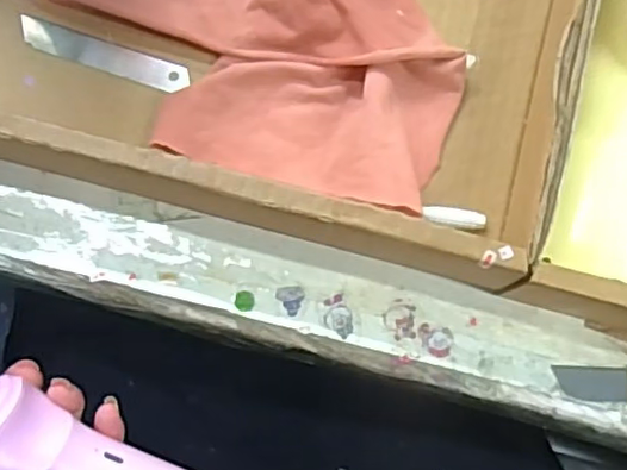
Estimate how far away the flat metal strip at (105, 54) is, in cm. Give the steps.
Opposite edges: (21, 29), (189, 84)
Actual size: about 9.6 cm
Apparent size = sqrt((189 - 21)^2 + (84 - 29)^2) = 177 px
Focal length: about 740 px
Distance = focal length * actual size / apparent size = 740 * 9.6 / 177 = 40.1 cm
